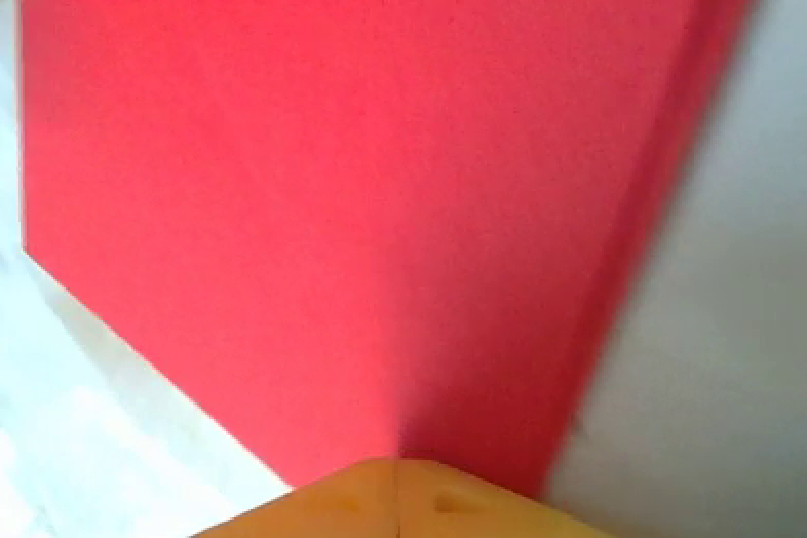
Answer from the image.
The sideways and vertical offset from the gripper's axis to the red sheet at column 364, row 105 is 0 in to the left and 2 in up.
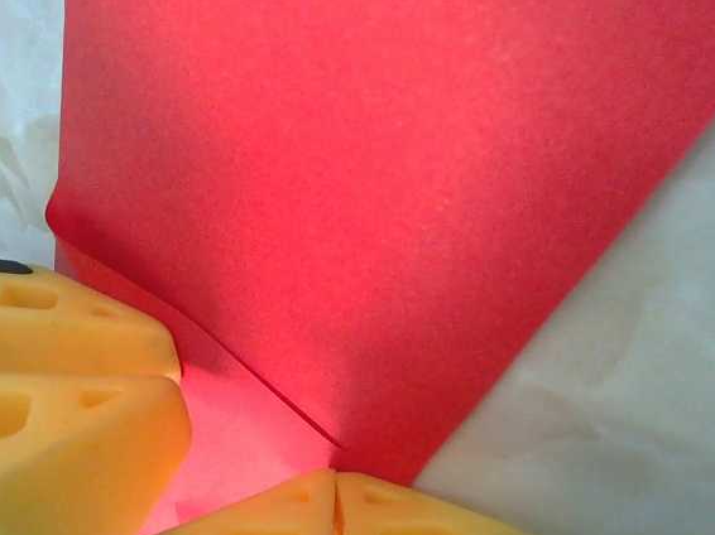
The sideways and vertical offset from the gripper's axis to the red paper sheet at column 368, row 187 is 0 in to the right and 2 in up.
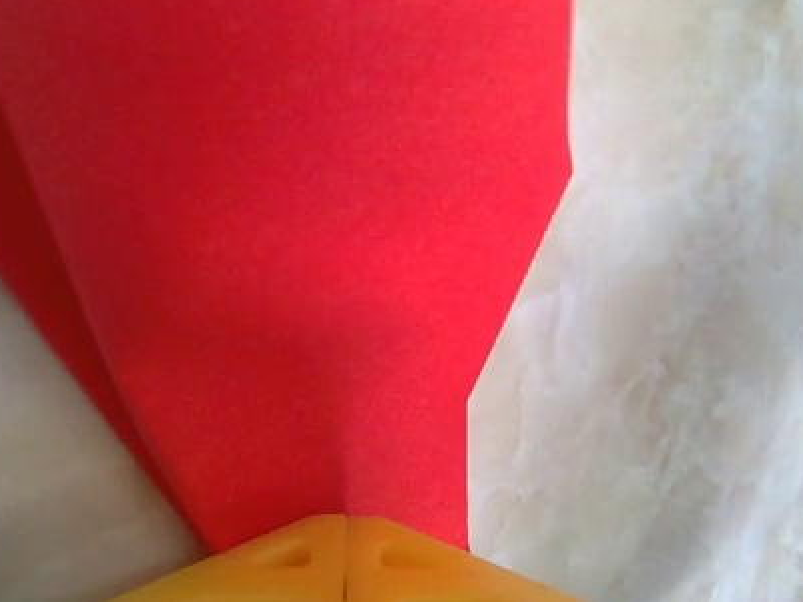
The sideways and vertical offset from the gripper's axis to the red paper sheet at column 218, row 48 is 0 in to the left and 2 in up.
